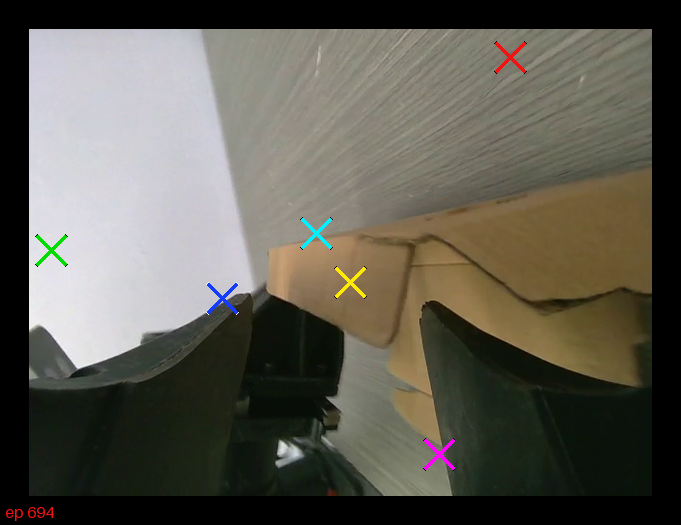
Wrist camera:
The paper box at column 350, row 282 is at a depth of 0.133 m.
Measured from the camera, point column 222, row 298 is 0.721 m away.
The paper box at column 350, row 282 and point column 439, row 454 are 0.175 m apart.
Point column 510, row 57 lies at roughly 0.145 m from the camera.
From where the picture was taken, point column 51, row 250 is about 0.616 m away.
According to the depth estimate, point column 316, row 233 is 0.361 m from the camera.
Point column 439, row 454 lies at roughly 0.247 m from the camera.
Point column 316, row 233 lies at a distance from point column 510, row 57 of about 0.240 m.
